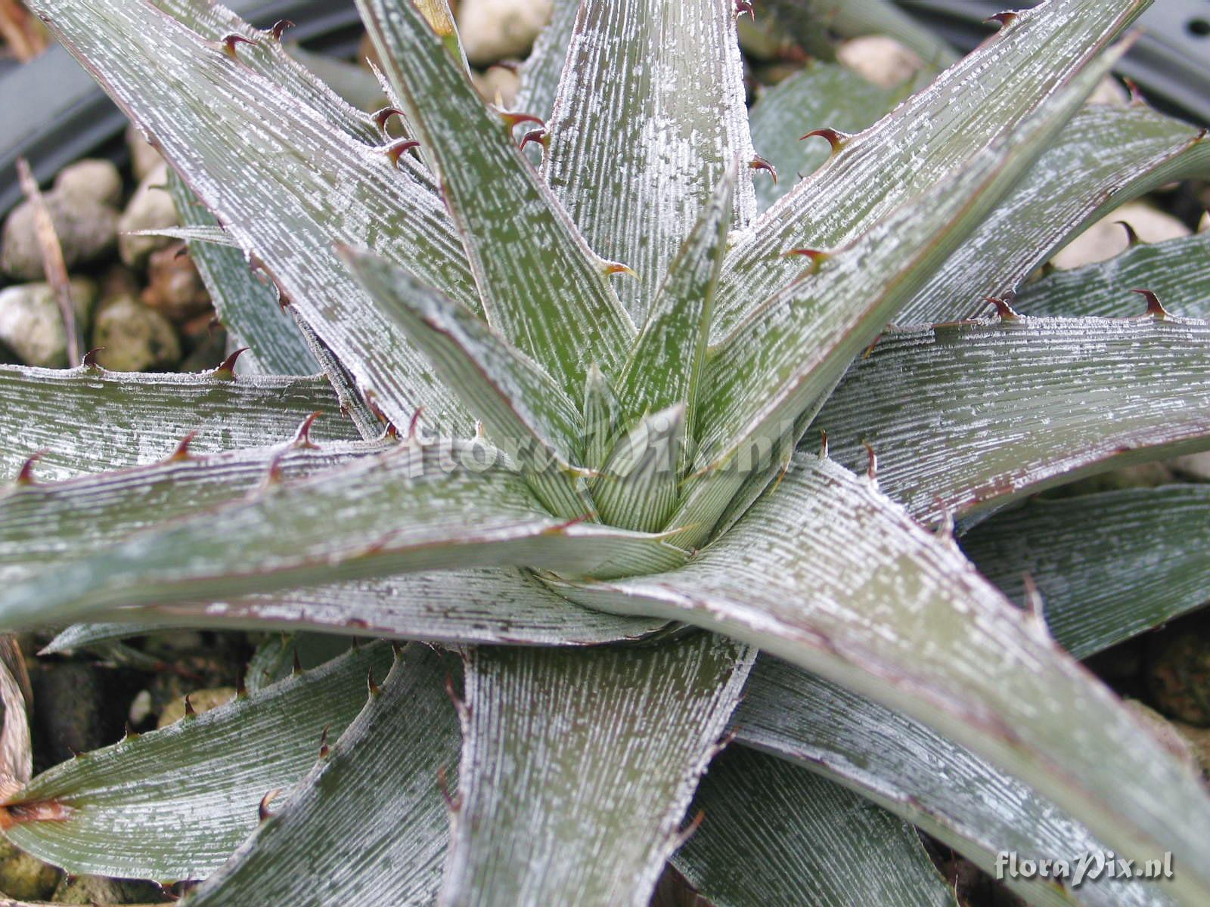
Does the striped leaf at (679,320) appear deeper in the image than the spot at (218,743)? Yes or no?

No

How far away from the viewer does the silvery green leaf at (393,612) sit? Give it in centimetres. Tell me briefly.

Estimated at 17.0 centimetres.

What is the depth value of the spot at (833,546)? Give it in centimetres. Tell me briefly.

Roughly 16.3 centimetres.

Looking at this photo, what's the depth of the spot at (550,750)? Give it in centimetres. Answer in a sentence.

It's 17.3 centimetres away.

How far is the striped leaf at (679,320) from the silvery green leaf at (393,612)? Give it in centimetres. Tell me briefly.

About 5.3 centimetres, straight-line.

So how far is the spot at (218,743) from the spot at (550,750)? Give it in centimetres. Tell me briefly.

roughly 7.0 centimetres

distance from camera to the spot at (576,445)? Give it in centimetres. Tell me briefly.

Somewhere near 18.1 centimetres.

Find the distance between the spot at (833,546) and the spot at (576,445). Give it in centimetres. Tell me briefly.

About 3.9 centimetres apart.

